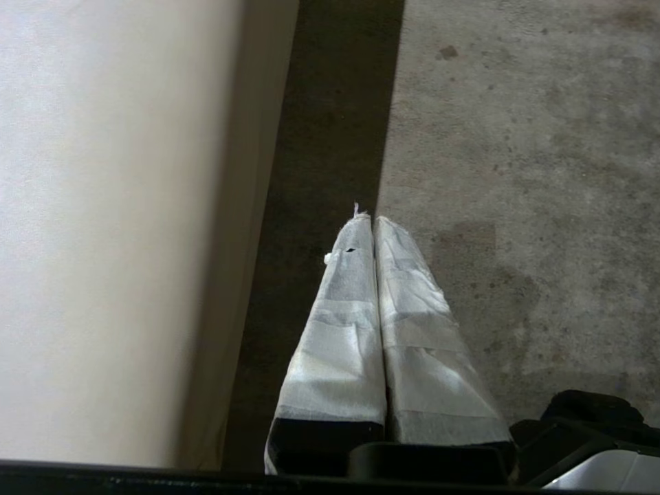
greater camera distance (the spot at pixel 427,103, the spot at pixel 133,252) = spot at pixel 427,103
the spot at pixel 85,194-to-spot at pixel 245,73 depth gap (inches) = 1.5
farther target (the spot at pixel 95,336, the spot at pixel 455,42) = spot at pixel 455,42
